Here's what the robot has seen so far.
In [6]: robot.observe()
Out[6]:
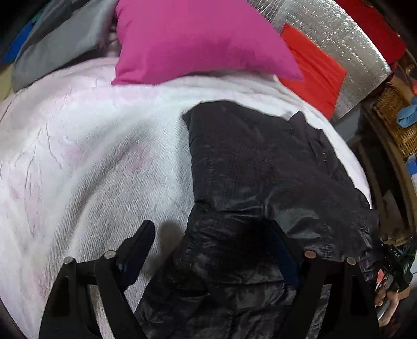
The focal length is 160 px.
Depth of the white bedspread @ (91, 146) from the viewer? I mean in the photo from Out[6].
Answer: The camera is 13.1 cm from the white bedspread @ (91, 146).
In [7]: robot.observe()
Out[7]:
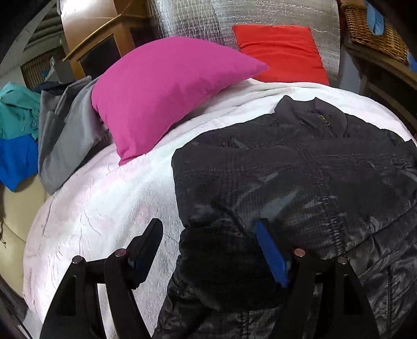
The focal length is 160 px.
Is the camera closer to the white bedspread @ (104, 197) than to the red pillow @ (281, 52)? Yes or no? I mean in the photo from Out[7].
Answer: Yes.
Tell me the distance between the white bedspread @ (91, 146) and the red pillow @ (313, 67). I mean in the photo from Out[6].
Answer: I get 79.3 cm.
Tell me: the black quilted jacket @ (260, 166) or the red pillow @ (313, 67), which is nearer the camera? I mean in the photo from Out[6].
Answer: the black quilted jacket
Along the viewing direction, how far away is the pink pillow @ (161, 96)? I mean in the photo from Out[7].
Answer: Close to 25.3 cm.
